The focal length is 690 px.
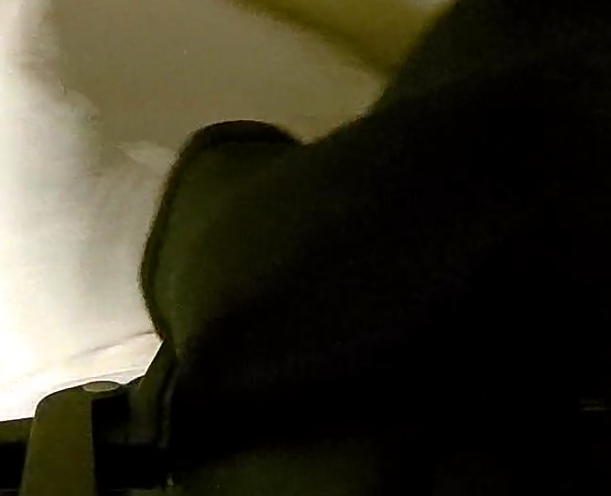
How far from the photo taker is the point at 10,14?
14.74 inches

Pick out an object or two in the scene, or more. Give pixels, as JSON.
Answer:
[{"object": "black garment", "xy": [507, 177]}]

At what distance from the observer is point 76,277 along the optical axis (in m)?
0.442

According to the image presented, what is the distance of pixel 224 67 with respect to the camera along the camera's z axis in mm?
427

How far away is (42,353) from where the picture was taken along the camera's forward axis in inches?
19.30

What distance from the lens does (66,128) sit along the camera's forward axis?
0.388 meters

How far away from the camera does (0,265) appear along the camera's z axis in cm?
45.1

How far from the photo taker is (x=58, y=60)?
0.375 meters
